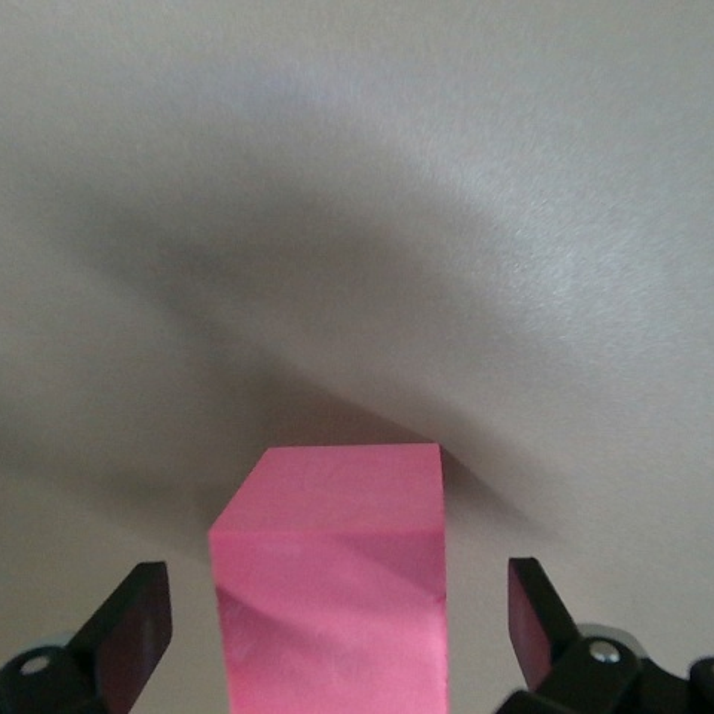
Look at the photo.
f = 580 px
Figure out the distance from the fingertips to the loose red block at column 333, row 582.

Roughly 2.5 cm

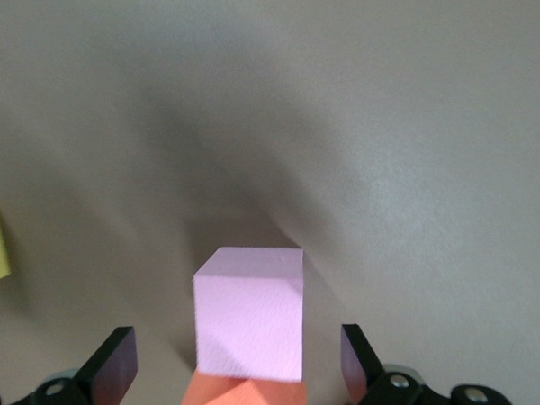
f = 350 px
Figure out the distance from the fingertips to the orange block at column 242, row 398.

Roughly 6.1 cm

